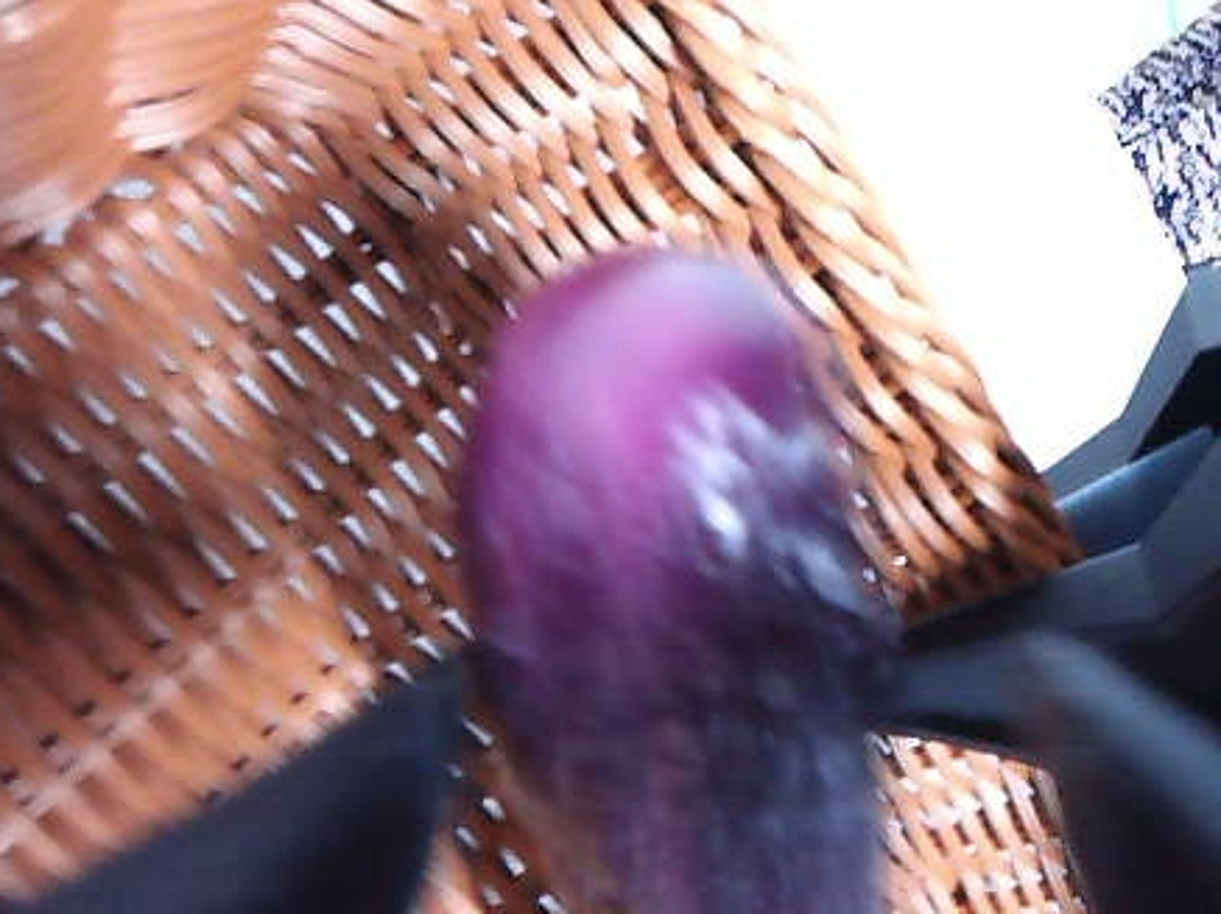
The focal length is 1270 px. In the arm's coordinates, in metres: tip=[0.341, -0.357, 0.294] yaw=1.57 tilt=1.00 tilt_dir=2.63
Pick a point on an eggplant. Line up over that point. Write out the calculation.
Eggplant: pixel (677, 789)
Where the gripper would land: (749, 680)
Offset right in the image ≈ -0.007 m
Offset up in the image ≈ -0.011 m
Image right, in the arm's axes = (cos(yaw), sin(yaw)) = (cos(1.57), sin(1.57)) = (0.001, 1.000)
Image up, in the arm's axes = (-sin(yaw), cos(yaw)) = (-1.000, 0.001)
Move = offset right × image right + offset up × image up = -0.007 × (0.001, 1.000) + (-0.011) × (-1.000, 0.001) = (0.011, -0.007) m
Target = tip + move = (0.341, -0.357) + (0.011, -0.007) = (0.352, -0.364) m
Distance to move = √(0.011² + (-0.007)²) = 0.013 m
Lined up to begin with (within 0.02 m)? 0.013 < 0.02, so yes
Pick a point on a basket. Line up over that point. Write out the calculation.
Basket: pixel (202, 426)
Where the gripper would land: (749, 680)
Offset right in the image ≈ -0.035 m
Offset up in the image ≈ 0.063 m
Image right, in the arm's axes = (cos(yaw), sin(yaw)) = (cos(1.57), sin(1.57)) = (0.001, 1.000)
Image up, in the arm's axes = (-sin(yaw), cos(yaw)) = (-1.000, 0.001)
Move = offset right × image right + offset up × image up = -0.035 × (0.001, 1.000) + 0.063 × (-1.000, 0.001) = (-0.063, -0.035) m
Target = tip + move = (0.341, -0.357) + (-0.063, -0.035) = (0.278, -0.392) m
Distance to move = √((-0.063)² + (-0.035)²) = 0.072 m
Lined up to begin with (within 0.02 m)? 0.072 ≥ 0.02, so no
